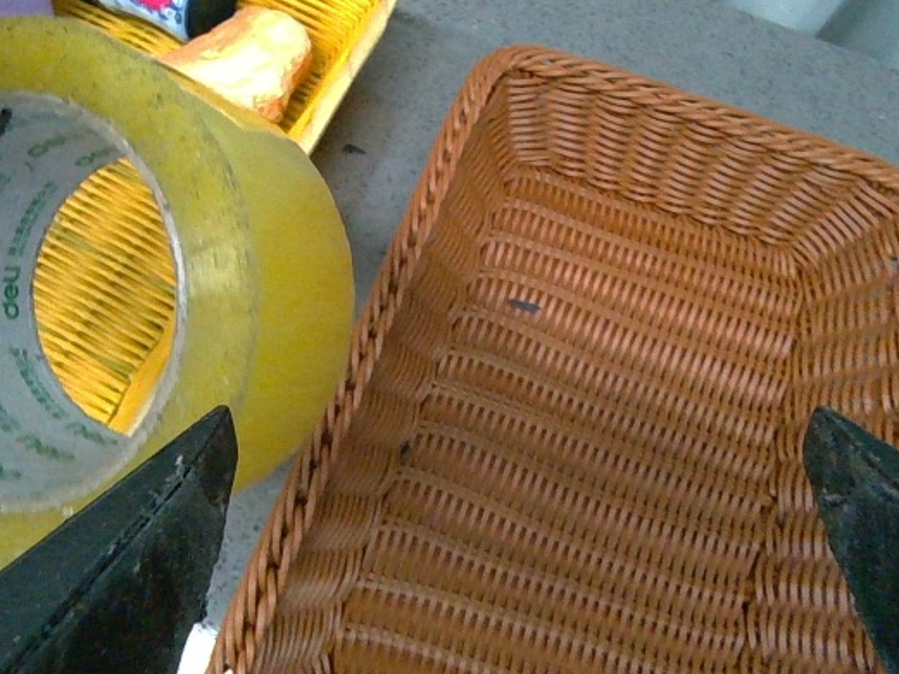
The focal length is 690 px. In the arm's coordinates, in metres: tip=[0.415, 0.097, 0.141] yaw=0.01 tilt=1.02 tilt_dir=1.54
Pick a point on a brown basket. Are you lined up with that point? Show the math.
Brown basket: at (622, 366)
Going straight down, the gripper lands at: (429, 565)
Offset right in the picture ≈ 0.093 m
Offset up in the picture ≈ 0.093 m
Picture right, in the arm's axes = (cos(yaw), sin(yaw)) = (cos(0.01), sin(0.01)) = (1.000, 0.010)
Picture up, in the arm's axes = (-sin(yaw), cos(yaw)) = (-0.010, 1.000)
Move = offset right * picture right + offset up * picture up = 0.093 * (1.000, 0.010) + 0.093 * (-0.010, 1.000) = (0.092, 0.094) m
Goal = tip + move = (0.415, 0.097) + (0.092, 0.094) = (0.507, 0.191) m
Distance to move = sqrt(0.092^2 + 0.094^2) = 0.132 m
Lined up (within 0.02 m)? 0.132 >= 0.02, so no
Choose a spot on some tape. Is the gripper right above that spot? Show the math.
Tape: at (244, 226)
Going straight down, the gripper lands at: (429, 565)
Offset right in the picture ≈ -0.045 m
Offset up in the picture ≈ 0.035 m
Picture right, in the arm's axes = (cos(yaw), sin(yaw)) = (cos(0.01), sin(0.01)) = (1.000, 0.010)
Picture up, in the arm's axes = (-sin(yaw), cos(yaw)) = (-0.010, 1.000)
Move = offset right * picture right + offset up * picture up = -0.045 * (1.000, 0.010) + 0.035 * (-0.010, 1.000) = (-0.045, 0.035) m
Goal = tip + move = (0.415, 0.097) + (-0.045, 0.035) = (0.370, 0.132) m
Distance to move = sqrt((-0.045)^2 + 0.035^2) = 0.057 m
Lined up (within 0.02 m)? 0.057 >= 0.02, so no
